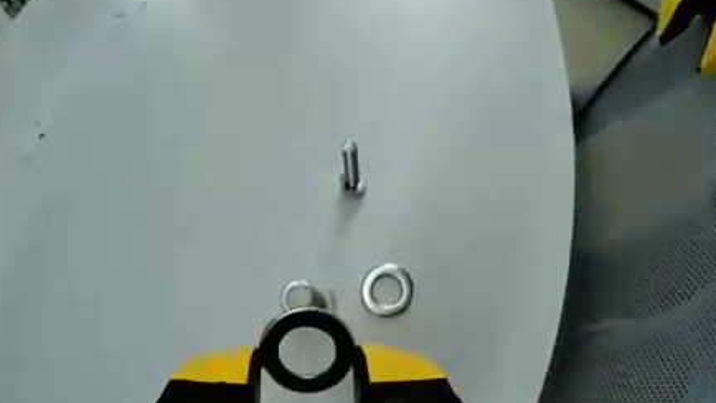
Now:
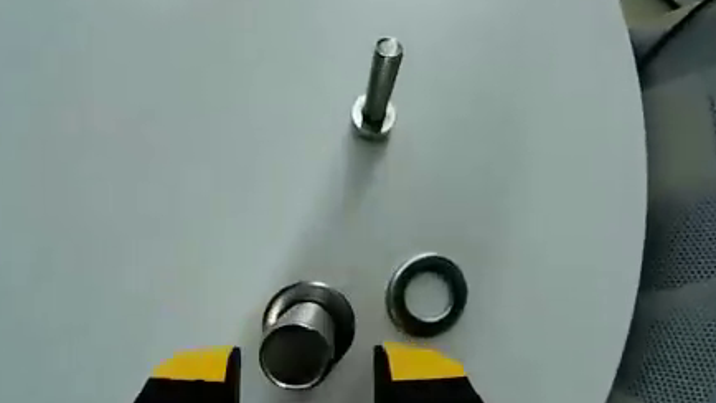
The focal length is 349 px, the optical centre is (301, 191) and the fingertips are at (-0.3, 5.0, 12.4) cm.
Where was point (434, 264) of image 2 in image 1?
[392, 273]
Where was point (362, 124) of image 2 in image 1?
[346, 186]
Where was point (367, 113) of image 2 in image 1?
[346, 179]
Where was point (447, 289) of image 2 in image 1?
[401, 288]
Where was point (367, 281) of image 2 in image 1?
[345, 291]
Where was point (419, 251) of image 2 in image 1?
[382, 266]
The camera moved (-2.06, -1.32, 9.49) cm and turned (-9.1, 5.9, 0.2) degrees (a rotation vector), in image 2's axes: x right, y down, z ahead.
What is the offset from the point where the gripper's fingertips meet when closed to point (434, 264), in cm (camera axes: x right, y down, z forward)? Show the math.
Same point in image 1: (392, 273)
Lens distortion: small
Without the rotation = (392, 273) rotated by (9.1, -5.9, -0.2) degrees = (353, 215)
Parallax in x = 353 - 434 = -81 px
Pixels from centre = 353 - 301 = 52 px
Depth = (focal length * move right - pixels from centre * move ahead) / parallax = (349 * (-2.06) - 52 * 9.49) / (-81) = (-718.94 - 493.48) / (-81) = -1212.42 / (-81) = 15.0 cm
Right of the camera: about 6.1 cm
Down from the camera: about 3.3 cm
Offset = (right, down, depth) - fingertips = (6.1, 3.3, 15.0) - (-0.3, 5.0, 12.4) = (6.4, -1.7, 2.6) cm
Would closing now pinch that exact spot? no
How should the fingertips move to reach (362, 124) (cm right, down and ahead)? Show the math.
Same point in image 1: (346, 186)
Lens distortion: small
Without the rotation = (346, 186) rotated by (9.1, -5.9, -0.2) degrees = (310, 130)
Parallax in x = 310 - 362 = -52 px
Pixels from centre = 310 - 301 = 9 px
Depth = (focal length * move right - pixels from centre * move ahead) / parallax = (349 * (-2.06) - 9 * 9.49) / (-52) = (-718.94 - 85.41) / (-52) = -804.35 / (-52) = 15.5 cm
Right of the camera = (x - centre x) * depth / focal length = (362 - 301) * 15.5 / 349 = 2.7 cm
Down from the camera = (y - centre y) * depth / focal length = (124 - 191) * 15.5 / 349 = -3.0 cm
Offset = (right, down, depth) - fingertips = (2.7, -3.0, 15.5) - (-0.3, 5.0, 12.4) = (3.0, -8.0, 3.1) cm
Would closing now pinch that exact spot? no
